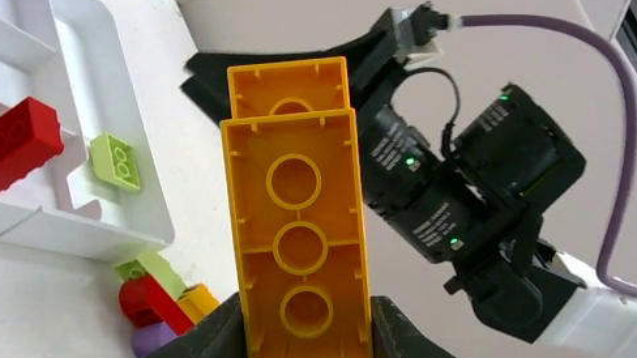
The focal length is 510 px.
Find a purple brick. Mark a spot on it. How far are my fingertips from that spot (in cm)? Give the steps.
Where the fingertips would meet: at (319, 304), depth: about 14.9 cm
Purple brick: at (149, 339), depth: about 38.1 cm
Forward = object depth - fingertip depth = 38.1 - 14.9 = 23.2 cm
Right of the fingertips: about -13.6 cm
Down from the fingertips: about 5.1 cm
Total distance = sqrt(forward^2 + right^2 + down^2) = sqrt(23.2^2 + (-13.6)^2 + 5.1^2) = 27.4 cm
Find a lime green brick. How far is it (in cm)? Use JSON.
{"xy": [115, 160], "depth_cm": 43.3}
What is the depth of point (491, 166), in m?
0.314
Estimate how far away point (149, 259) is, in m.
0.386
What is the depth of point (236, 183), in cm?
12.7
